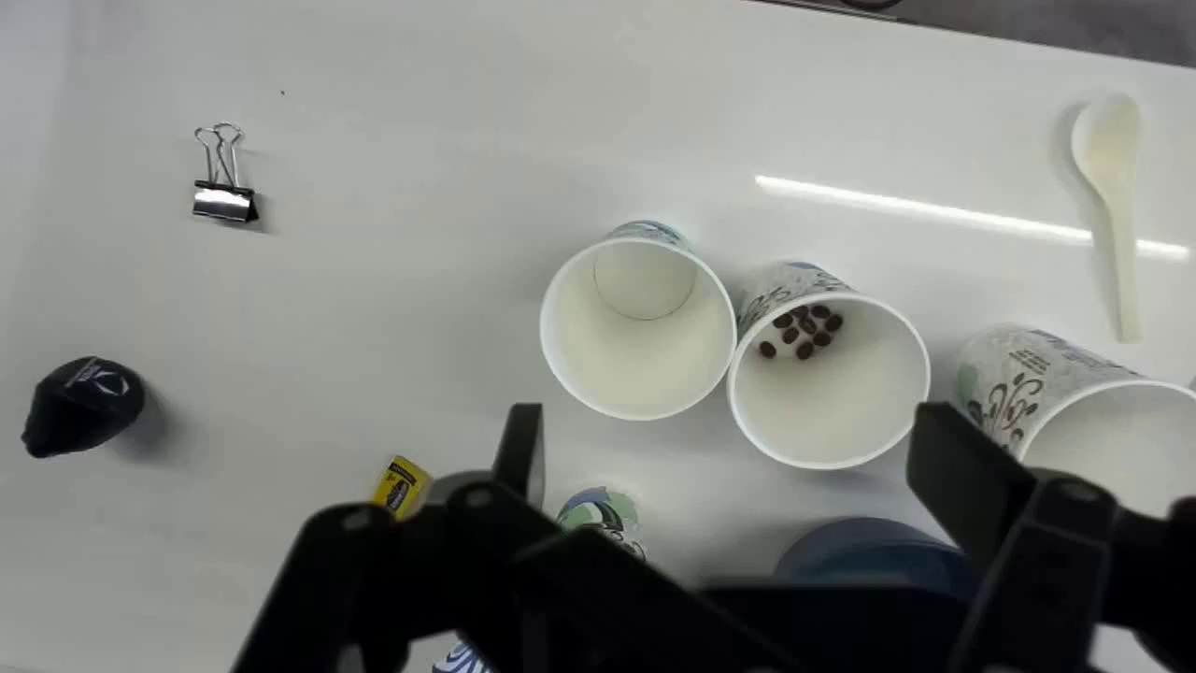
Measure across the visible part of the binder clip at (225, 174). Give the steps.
Real size ~ 5.6 cm
Endpoints: (225, 122), (225, 219)
Apparent size = 219 - 122 = 97 px
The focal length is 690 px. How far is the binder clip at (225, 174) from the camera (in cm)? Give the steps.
Depth = focal length * real size / apparent size = 690 * 5.6 / 97 = 39.8 cm
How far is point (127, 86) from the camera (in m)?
0.396
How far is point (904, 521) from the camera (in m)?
0.461
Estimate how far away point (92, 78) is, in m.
0.397
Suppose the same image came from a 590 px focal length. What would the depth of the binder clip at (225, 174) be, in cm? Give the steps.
Depth = focal length * real size / apparent size = 590 * 5.6 / 97 = 34.1 cm
